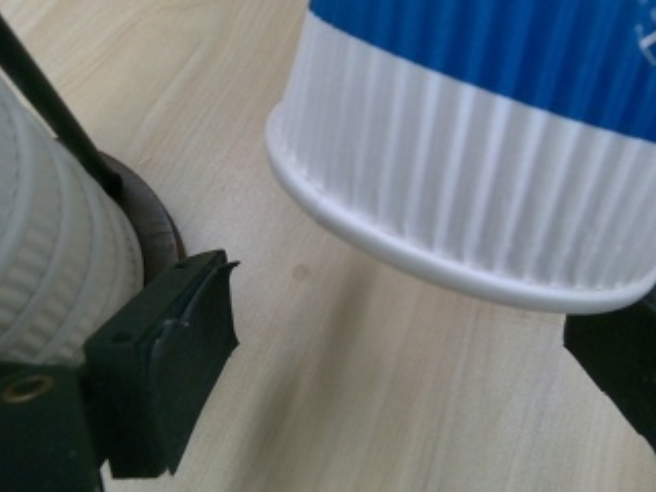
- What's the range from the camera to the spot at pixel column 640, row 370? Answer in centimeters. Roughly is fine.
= 7
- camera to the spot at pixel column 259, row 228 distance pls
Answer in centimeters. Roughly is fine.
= 16
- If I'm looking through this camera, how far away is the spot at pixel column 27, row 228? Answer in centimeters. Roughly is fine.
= 8
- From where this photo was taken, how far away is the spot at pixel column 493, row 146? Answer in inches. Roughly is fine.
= 2
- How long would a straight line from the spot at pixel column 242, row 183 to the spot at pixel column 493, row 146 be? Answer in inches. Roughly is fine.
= 5
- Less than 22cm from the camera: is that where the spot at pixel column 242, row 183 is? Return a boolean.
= true
